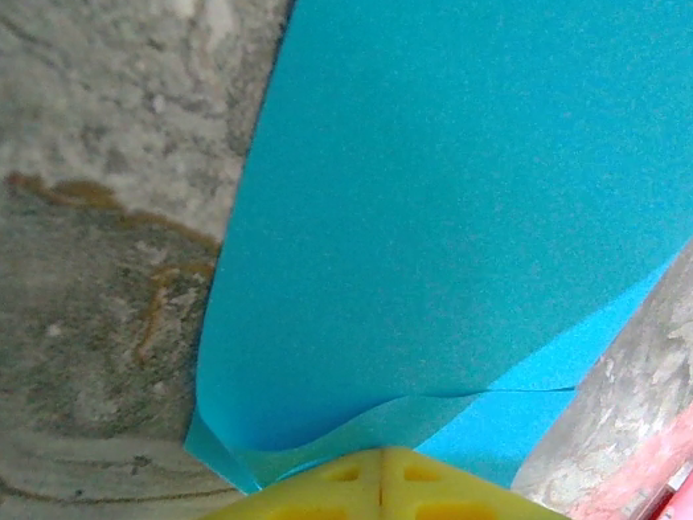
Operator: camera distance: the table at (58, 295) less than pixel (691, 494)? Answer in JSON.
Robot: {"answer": true}
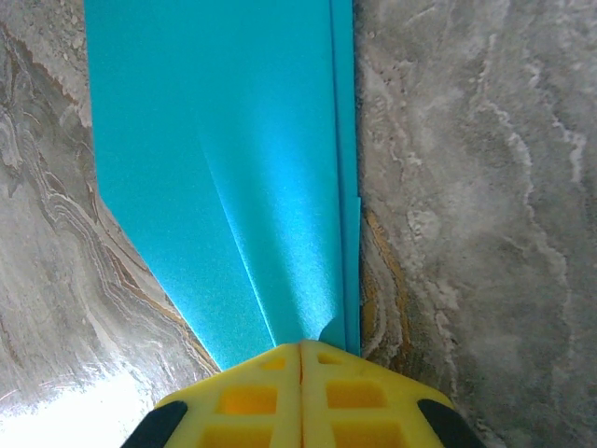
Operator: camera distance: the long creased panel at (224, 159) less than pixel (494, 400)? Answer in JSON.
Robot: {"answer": false}
